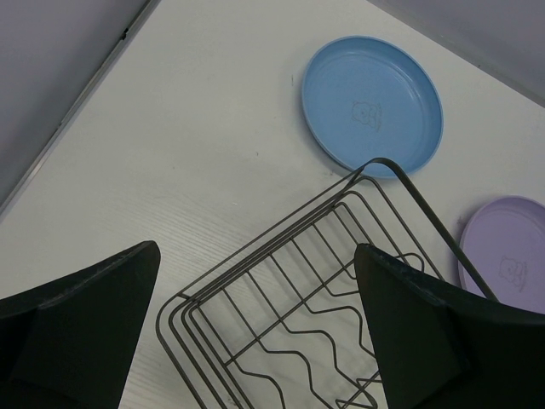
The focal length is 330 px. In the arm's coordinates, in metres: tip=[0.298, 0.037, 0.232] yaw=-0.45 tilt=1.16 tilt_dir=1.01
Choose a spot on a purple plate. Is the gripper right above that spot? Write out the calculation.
Purple plate: pixel (507, 264)
Spot straight below the gripper: (216, 276)
Gap right in the image ~ 0.386 m
Gap up in the image ~ 0.023 m
Image right, in the arm's axes = (cos(yaw), sin(yaw)) = (cos(-0.45), sin(-0.45)) = (0.900, -0.435)
Image up, in the arm's axes = (-sin(yaw), cos(yaw)) = (0.435, 0.900)
Move = gap right * image right + gap up * image up = 0.386 * (0.900, -0.435) + 0.023 * (0.435, 0.900) = (0.357, -0.147) m
Goal = tip + move = (0.298, 0.037) + (0.357, -0.147) = (0.655, -0.110) m
Length of the move = sqrt(0.357**2 + (-0.147)**2) = 0.386 m
Lined up (within 0.02 m)? 0.386 >= 0.02, so no
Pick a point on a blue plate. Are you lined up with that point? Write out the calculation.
Blue plate: pixel (372, 104)
Spot straight below the gripper: (216, 276)
Gap right in the image ~ 0.200 m
Gap up in the image ~ 0.233 m
Image right, in the arm's axes = (cos(yaw), sin(yaw)) = (cos(-0.45), sin(-0.45)) = (0.900, -0.435)
Image up, in the arm's axes = (-sin(yaw), cos(yaw)) = (0.435, 0.900)
Move = gap right * image right + gap up * image up = 0.200 * (0.900, -0.435) + 0.233 * (0.435, 0.900) = (0.281, 0.123) m
Goal = tip + move = (0.298, 0.037) + (0.281, 0.123) = (0.579, 0.160) m
Length of the move = sqrt(0.281**2 + 0.123**2) = 0.307 m
Lined up (within 0.02 m)? 0.307 >= 0.02, so no
